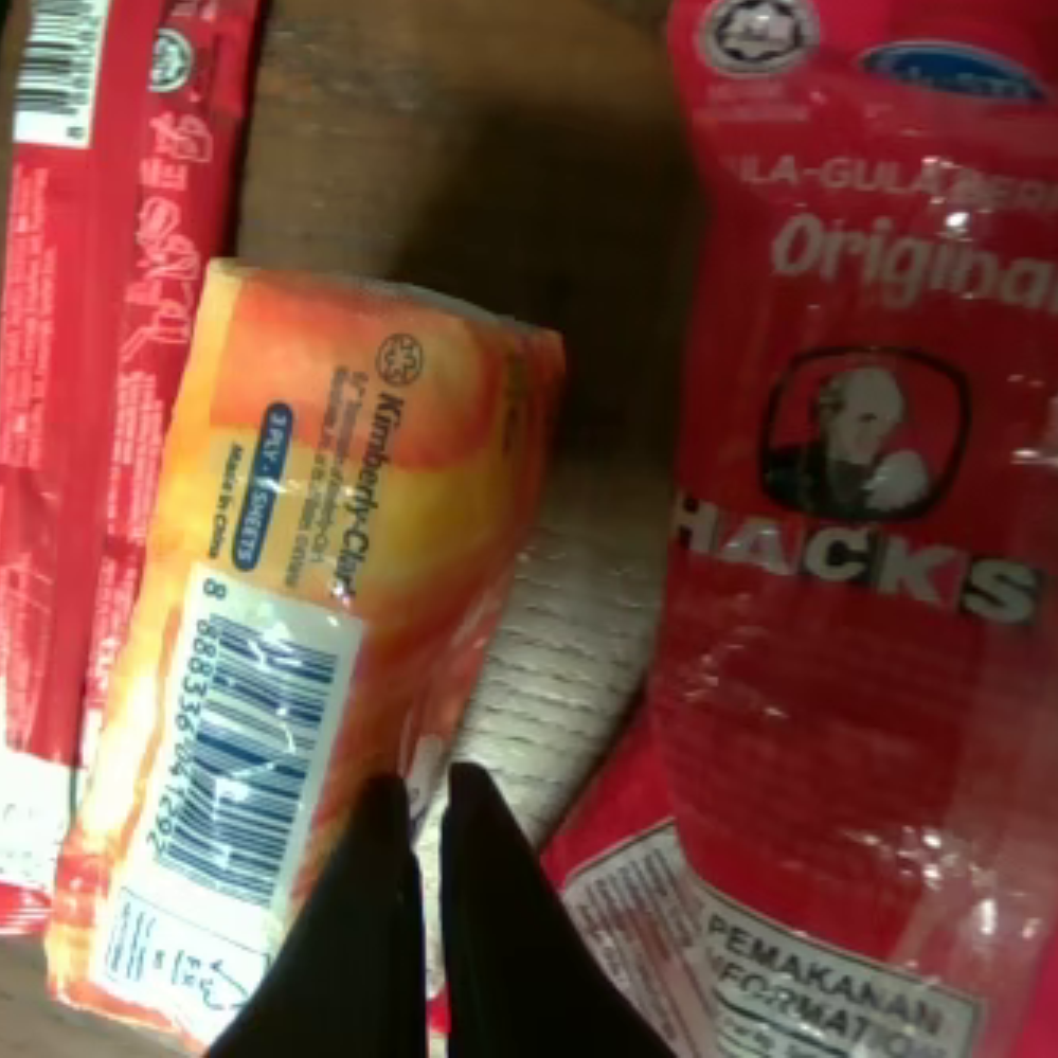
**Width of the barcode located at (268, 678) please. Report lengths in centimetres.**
1.2 centimetres

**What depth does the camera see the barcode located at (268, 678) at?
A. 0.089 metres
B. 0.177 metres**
A

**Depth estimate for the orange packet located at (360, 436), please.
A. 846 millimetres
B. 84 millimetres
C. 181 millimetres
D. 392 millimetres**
B

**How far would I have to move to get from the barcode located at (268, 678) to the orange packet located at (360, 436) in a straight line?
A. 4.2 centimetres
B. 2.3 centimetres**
B

